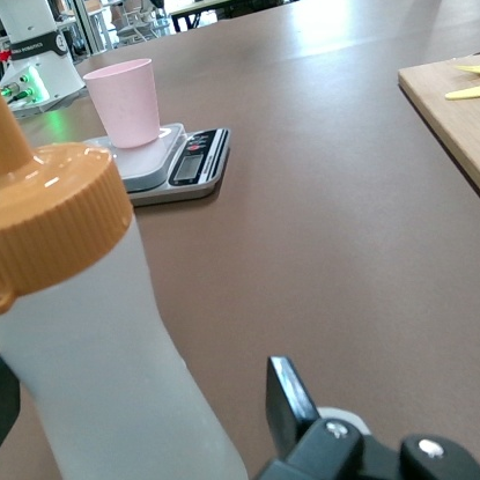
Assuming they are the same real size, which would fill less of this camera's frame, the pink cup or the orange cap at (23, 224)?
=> the pink cup
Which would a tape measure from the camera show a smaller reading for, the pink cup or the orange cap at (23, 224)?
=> the orange cap
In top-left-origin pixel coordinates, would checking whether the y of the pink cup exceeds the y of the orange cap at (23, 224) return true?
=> no
